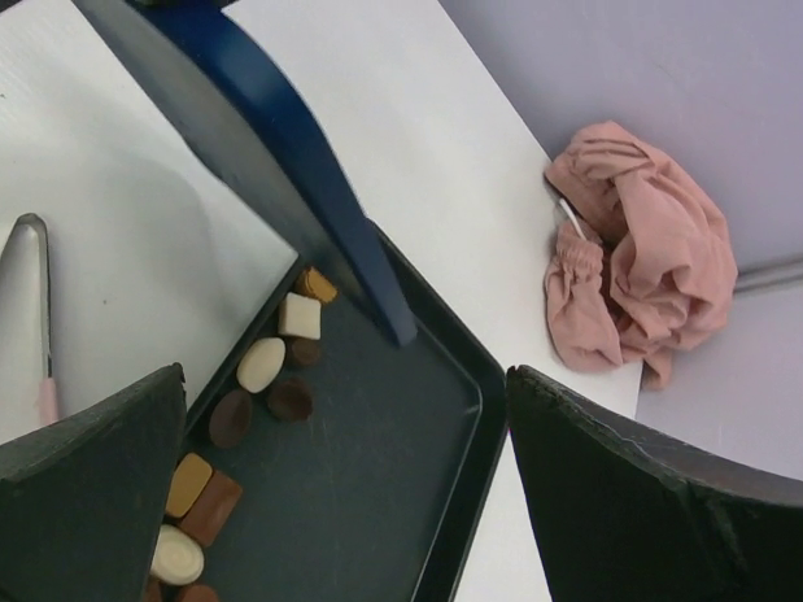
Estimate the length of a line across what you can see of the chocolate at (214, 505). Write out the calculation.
Physical size ≈ 3.6 cm
Edge pixels: (192, 537), (232, 480)
Size in pixels = √((232 − 192)² + (537 − 480)²) = 70 px
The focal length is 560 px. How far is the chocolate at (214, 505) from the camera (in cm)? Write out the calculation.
Depth = focal length × physical size ÷ size in pixels = 560 × 3.6 ÷ 70 = 28.8 cm
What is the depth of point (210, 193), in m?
0.370
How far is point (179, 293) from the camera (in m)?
0.342
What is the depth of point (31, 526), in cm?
7.7
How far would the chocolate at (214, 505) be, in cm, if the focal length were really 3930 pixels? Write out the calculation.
Depth = focal length × physical size ÷ size in pixels = 3930 × 3.6 ÷ 70 = 202.1 cm
